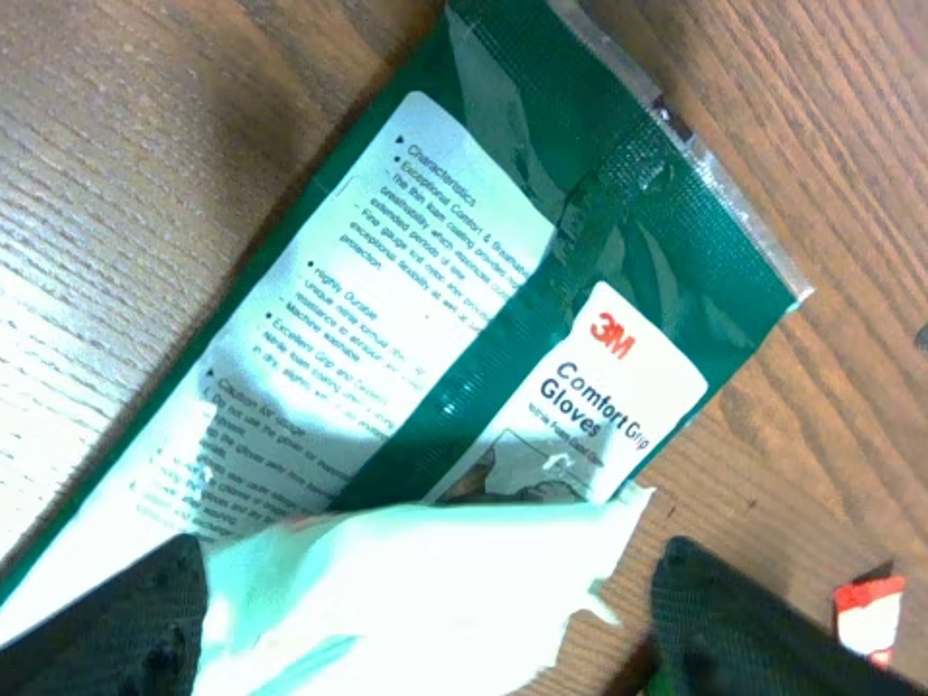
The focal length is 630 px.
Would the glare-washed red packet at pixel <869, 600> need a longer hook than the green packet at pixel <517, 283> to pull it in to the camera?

yes

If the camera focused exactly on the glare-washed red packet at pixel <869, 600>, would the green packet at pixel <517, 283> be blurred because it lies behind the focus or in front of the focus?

in front of the focus

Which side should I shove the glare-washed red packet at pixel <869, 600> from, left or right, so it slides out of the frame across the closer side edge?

left

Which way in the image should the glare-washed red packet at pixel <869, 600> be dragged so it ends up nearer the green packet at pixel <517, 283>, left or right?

left

